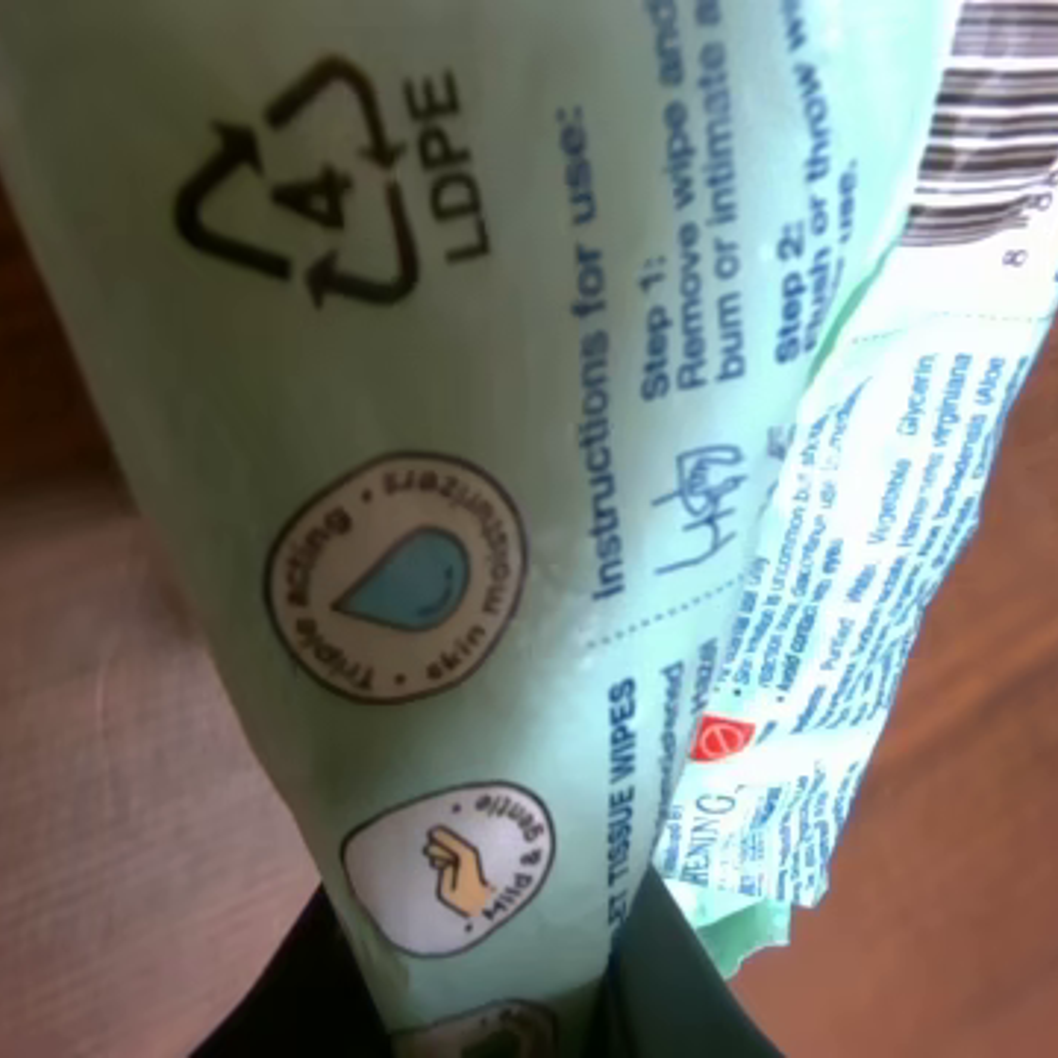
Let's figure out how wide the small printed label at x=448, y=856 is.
around 13 mm
